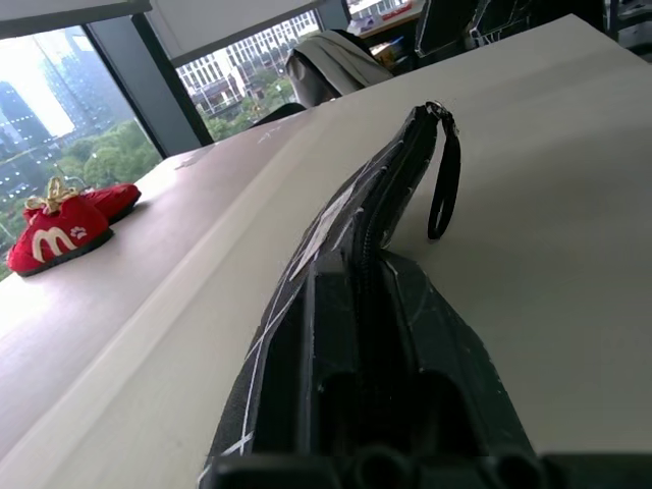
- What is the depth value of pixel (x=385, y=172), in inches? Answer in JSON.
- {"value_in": 4.7}
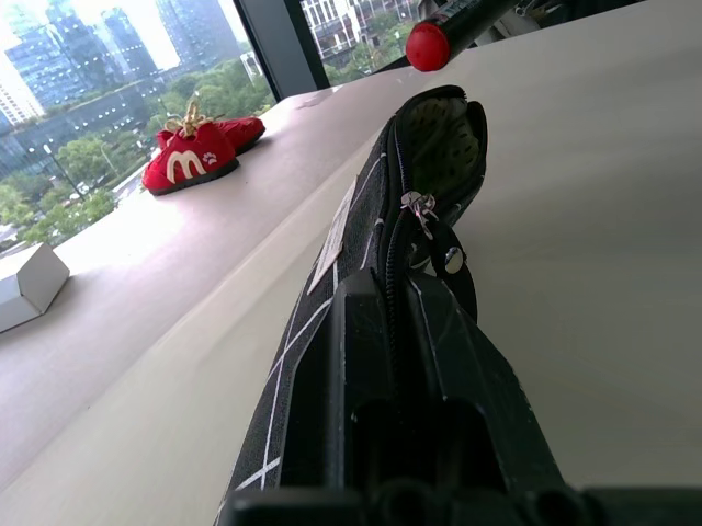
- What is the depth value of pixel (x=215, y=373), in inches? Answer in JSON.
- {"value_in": 8.5}
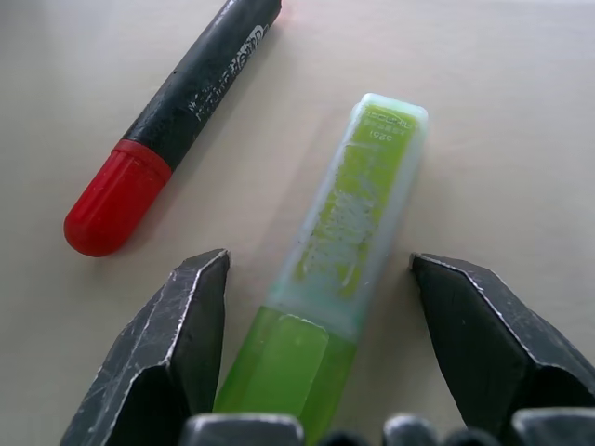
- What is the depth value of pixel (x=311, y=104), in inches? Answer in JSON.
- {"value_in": 5.2}
